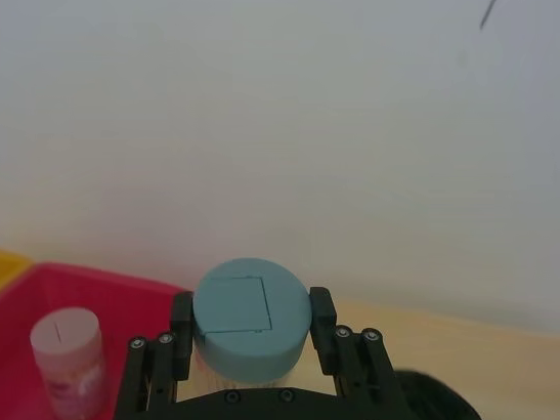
How long is the pale capped bottle near (68, 364) please?
(A) 20.2 centimetres (B) 9.2 centimetres
-> B
What's the depth to the pale capped bottle near (68, 364)?
(A) 29.5 centimetres (B) 62.7 centimetres (C) 43.0 centimetres (D) 91.4 centimetres
-> A
